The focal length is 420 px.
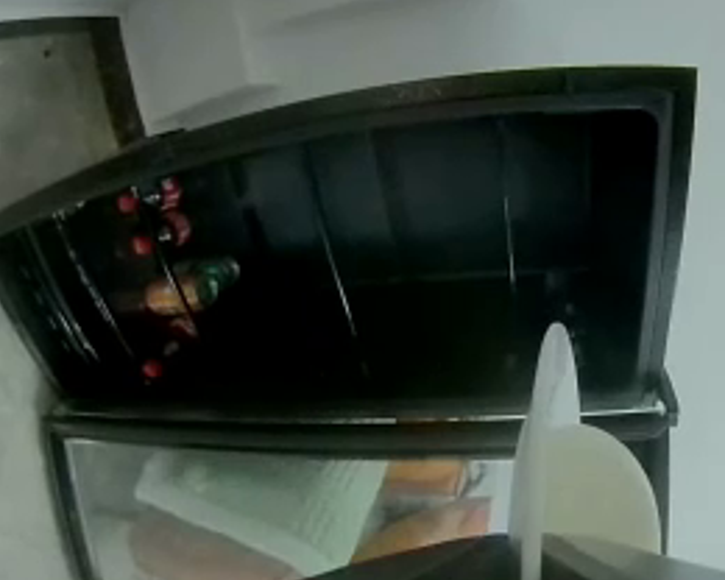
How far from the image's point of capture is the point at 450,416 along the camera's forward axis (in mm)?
452

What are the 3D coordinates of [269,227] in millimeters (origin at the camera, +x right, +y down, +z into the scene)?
(-168, -111, 795)

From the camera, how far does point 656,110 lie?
0.264m

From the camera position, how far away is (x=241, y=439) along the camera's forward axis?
543mm

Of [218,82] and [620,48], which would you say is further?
[218,82]

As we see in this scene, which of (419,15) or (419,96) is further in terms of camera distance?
(419,15)

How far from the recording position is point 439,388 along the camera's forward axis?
488 mm

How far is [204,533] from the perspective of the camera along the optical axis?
636 millimetres

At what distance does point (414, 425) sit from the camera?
1.532 feet

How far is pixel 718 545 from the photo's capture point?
100.9 cm

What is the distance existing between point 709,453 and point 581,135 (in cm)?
99.8

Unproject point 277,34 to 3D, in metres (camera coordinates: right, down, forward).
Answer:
(-0.180, -0.464, 0.767)

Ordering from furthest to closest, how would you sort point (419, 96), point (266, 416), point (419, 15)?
point (419, 15) → point (266, 416) → point (419, 96)

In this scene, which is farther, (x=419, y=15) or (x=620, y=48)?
(x=419, y=15)

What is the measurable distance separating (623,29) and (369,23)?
437 mm

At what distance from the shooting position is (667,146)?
0.272m

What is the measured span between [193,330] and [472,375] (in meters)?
0.473

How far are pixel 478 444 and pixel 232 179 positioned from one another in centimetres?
61.1

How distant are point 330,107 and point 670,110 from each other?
0.279m

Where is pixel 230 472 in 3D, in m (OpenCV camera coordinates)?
(-0.230, 0.290, 0.689)

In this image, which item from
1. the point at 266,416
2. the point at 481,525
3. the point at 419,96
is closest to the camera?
the point at 419,96

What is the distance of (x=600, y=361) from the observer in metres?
0.419

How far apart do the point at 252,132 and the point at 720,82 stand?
750mm
